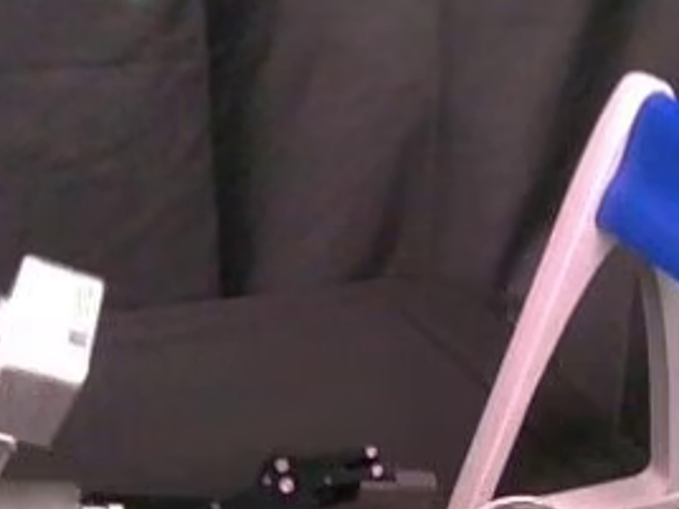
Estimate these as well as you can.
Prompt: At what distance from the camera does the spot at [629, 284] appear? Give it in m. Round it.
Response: 0.91 meters

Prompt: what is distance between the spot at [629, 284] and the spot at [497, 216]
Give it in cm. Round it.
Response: 15 centimeters

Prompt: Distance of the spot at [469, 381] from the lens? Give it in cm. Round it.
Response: 74 centimeters

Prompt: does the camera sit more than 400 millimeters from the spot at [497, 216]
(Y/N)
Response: Y

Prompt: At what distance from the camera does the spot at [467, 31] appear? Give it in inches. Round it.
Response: 31 inches

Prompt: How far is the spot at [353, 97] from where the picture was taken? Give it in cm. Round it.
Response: 80 centimeters

